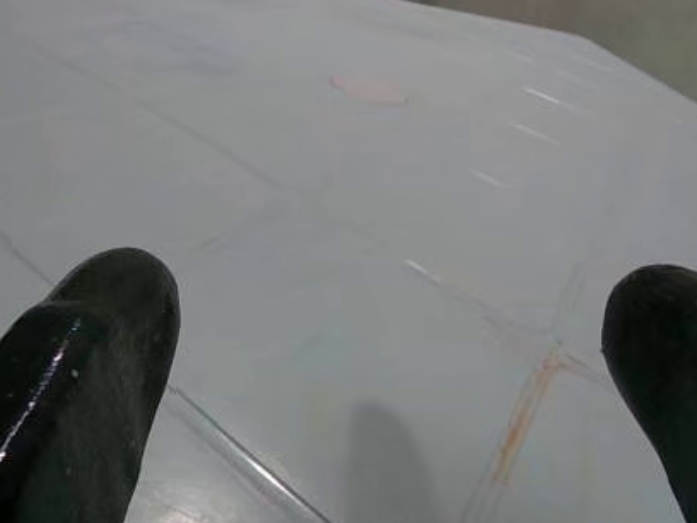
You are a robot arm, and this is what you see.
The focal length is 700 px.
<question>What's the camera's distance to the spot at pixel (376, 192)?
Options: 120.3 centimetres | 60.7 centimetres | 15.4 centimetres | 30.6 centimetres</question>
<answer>30.6 centimetres</answer>
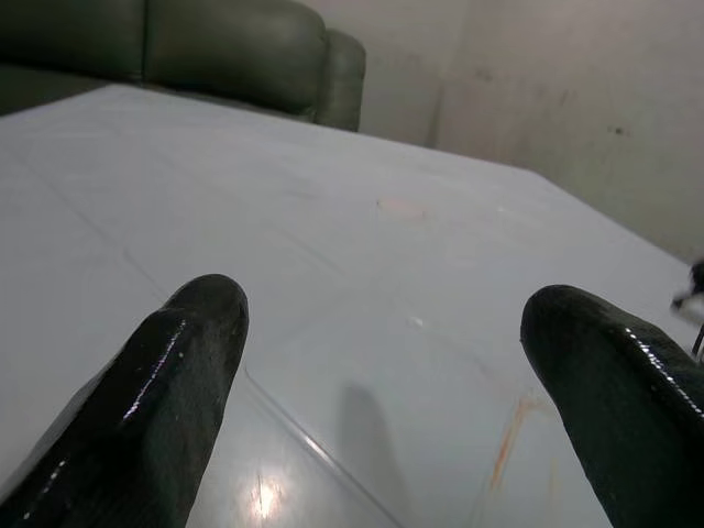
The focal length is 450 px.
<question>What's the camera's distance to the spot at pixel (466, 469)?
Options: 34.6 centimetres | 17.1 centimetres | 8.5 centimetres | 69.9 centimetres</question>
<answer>17.1 centimetres</answer>
